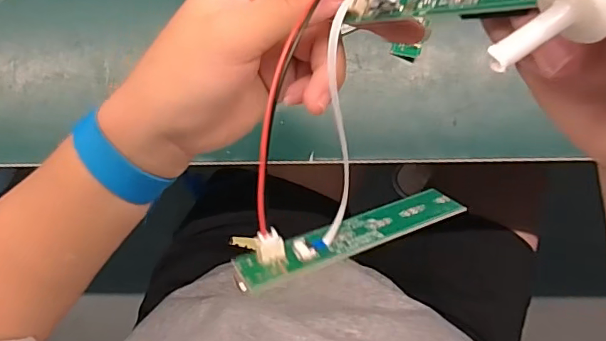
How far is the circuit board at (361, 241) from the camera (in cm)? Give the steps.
Endpoints: (235, 275), (456, 201)
True span ~ 8.0 cm
Span in pixels = sqrt((456 - 235)**2 + (275 - 201)**2) = 233 px
Focal length ~ 490 px
Distance from the camera = focal length * true span / span in pixels = 490 * 8.0 / 233 = 16.8 cm
